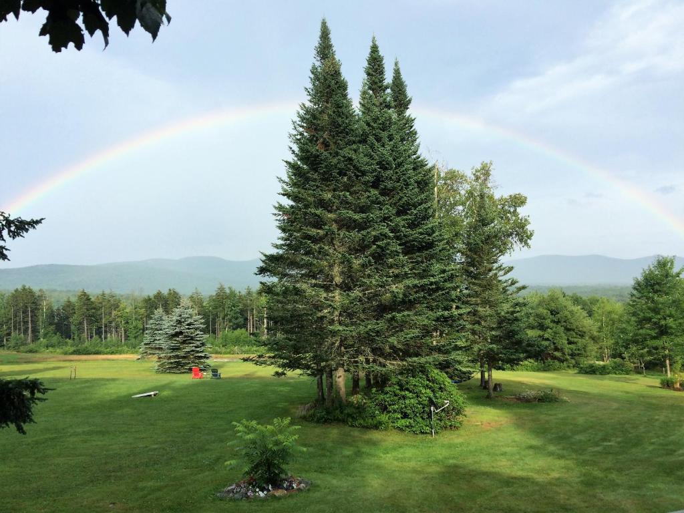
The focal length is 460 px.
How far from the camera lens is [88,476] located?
46.5 feet

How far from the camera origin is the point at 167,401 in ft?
94.6

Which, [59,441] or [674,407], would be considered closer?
[59,441]

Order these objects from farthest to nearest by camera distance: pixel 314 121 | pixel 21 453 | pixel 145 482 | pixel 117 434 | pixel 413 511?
pixel 314 121 → pixel 117 434 → pixel 21 453 → pixel 145 482 → pixel 413 511

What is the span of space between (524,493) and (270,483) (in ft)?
23.3

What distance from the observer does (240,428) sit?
12.5 m

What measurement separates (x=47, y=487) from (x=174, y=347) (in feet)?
120

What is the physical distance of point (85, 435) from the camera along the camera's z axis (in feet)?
64.3

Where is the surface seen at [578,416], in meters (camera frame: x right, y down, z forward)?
(12.84, 8.67, 24.86)

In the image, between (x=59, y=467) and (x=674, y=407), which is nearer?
(x=59, y=467)

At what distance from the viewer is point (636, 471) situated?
49.4ft

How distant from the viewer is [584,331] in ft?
193

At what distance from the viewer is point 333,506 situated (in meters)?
11.6

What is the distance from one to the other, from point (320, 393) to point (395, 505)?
13901 mm

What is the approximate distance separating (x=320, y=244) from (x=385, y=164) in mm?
5966

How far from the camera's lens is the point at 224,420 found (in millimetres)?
23312

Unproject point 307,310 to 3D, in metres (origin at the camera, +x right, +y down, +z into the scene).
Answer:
(-1.73, 2.73, 23.03)

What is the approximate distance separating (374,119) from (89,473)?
21.0 m

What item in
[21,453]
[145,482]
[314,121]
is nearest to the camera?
[145,482]

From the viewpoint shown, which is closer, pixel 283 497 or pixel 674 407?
pixel 283 497

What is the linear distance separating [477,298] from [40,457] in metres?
24.5

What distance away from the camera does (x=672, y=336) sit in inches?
1490

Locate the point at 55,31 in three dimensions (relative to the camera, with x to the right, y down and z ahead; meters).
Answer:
(-1.59, -1.25, 2.54)
